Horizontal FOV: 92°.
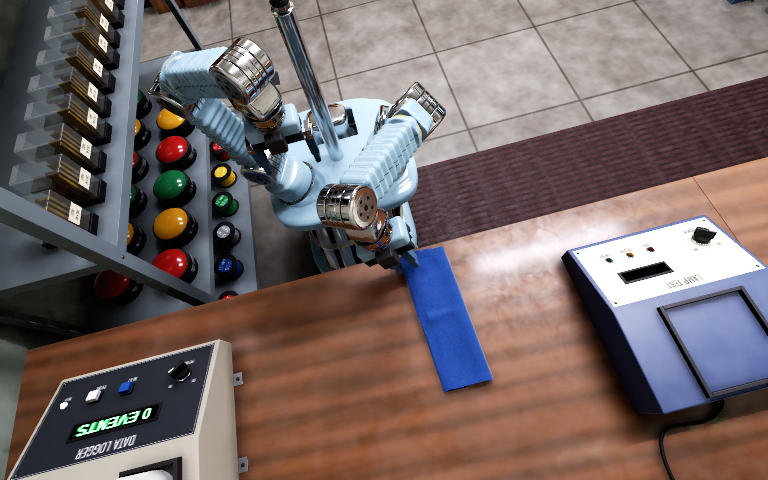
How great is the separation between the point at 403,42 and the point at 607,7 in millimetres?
1204

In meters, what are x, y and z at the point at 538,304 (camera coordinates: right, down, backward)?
(0.304, 0.127, -0.735)

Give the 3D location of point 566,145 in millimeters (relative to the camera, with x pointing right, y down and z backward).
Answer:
(894, -463, -1830)

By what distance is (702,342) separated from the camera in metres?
0.59

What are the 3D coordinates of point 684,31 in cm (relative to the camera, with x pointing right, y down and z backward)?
(164.7, -114.3, -204.6)

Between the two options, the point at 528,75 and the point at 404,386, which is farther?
the point at 528,75

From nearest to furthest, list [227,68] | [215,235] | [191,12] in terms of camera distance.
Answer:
1. [227,68]
2. [215,235]
3. [191,12]

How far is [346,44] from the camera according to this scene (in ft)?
7.56

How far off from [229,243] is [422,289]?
1.14 meters

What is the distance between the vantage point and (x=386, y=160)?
0.61m

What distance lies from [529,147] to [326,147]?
110.4 centimetres

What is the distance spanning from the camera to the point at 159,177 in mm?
1274

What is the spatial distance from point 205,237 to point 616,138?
6.165ft

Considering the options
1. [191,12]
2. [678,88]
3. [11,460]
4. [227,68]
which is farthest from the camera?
[191,12]

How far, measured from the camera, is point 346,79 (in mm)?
2183

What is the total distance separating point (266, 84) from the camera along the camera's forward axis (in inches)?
23.59

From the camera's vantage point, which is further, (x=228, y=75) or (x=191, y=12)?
(x=191, y=12)

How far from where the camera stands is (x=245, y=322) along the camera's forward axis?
30.99 inches

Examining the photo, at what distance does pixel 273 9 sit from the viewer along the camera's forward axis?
820 millimetres

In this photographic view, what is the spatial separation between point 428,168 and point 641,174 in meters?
0.98

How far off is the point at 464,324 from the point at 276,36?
239.8 cm

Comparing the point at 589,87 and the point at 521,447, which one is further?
the point at 589,87

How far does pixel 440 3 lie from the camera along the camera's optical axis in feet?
7.75
